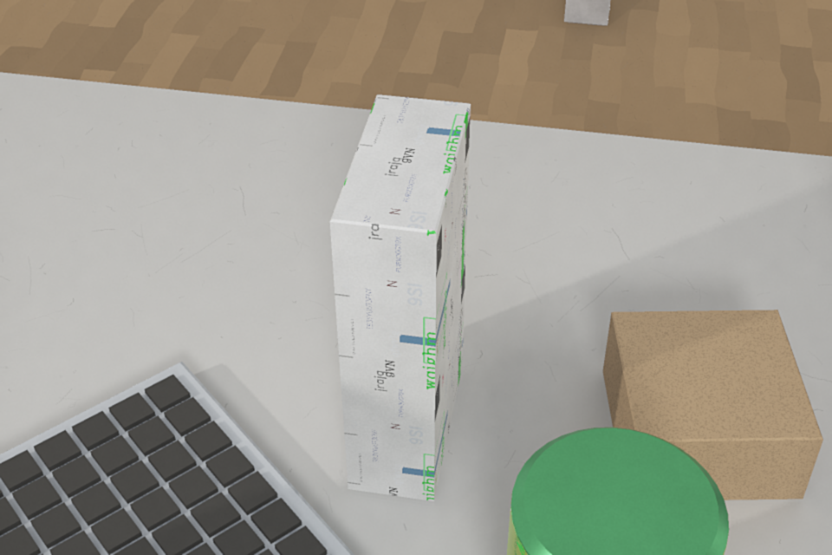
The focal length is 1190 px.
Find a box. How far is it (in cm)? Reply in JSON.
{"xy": [401, 292], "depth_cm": 45.7}
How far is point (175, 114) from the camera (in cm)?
77.3
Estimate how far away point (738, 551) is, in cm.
52.0
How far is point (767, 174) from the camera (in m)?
0.723
